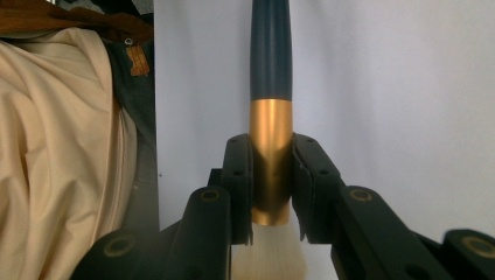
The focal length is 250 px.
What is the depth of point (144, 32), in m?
0.372
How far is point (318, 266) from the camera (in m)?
0.148
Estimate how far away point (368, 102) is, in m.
0.156
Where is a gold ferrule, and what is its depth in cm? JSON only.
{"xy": [270, 121], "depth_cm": 8.1}
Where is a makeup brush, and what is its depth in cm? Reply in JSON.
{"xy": [270, 259], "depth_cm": 15.3}
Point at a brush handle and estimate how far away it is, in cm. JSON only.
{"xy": [270, 23], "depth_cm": 8.3}
